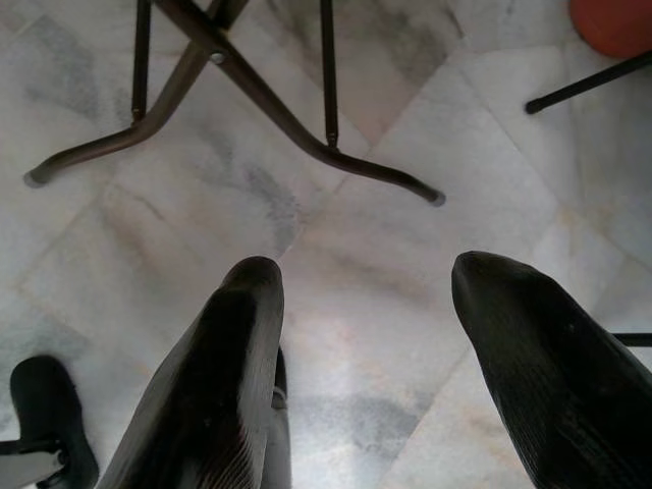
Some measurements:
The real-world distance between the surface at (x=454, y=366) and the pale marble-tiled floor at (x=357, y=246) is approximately 24.8 cm.
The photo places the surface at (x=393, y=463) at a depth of 61.6 cm.
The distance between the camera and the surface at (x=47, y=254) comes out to 60.3 cm.
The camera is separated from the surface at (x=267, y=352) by 7.8 cm.
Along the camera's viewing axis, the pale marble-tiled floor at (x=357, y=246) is 66.8 cm out.
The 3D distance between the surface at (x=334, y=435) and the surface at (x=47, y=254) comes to 50.4 cm.
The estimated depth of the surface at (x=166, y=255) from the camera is 62.6 cm.
